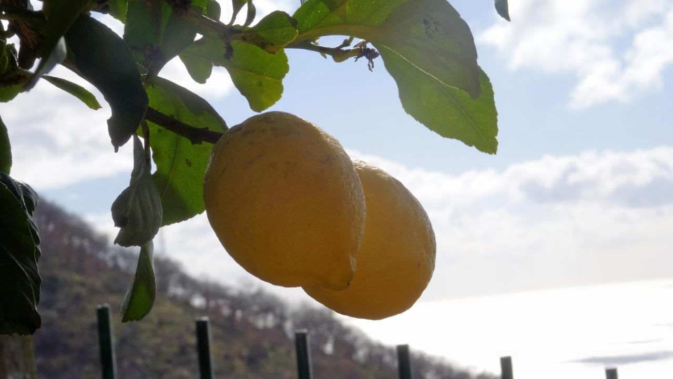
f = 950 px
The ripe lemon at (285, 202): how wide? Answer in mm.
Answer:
around 63 millimeters
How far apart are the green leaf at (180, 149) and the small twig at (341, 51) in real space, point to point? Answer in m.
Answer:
around 0.092 meters
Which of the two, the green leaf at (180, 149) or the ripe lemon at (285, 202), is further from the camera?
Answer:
the green leaf
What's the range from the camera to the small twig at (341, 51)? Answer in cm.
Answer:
around 45.2 centimeters
